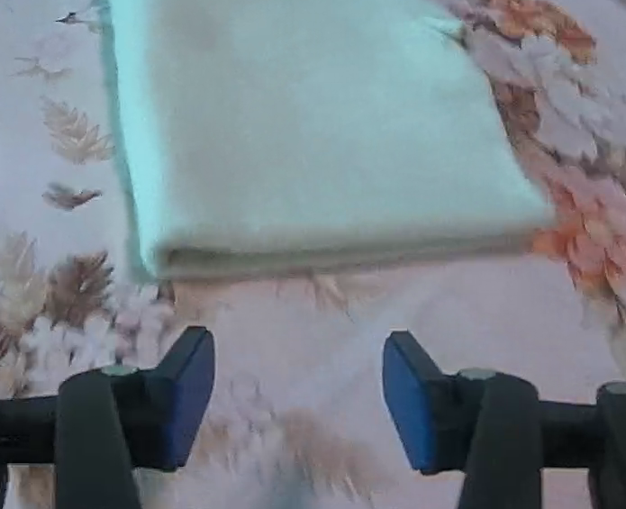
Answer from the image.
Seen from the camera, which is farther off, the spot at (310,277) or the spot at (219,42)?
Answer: the spot at (219,42)
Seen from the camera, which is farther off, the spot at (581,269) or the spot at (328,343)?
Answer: the spot at (581,269)
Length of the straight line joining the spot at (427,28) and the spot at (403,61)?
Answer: 1.4 inches
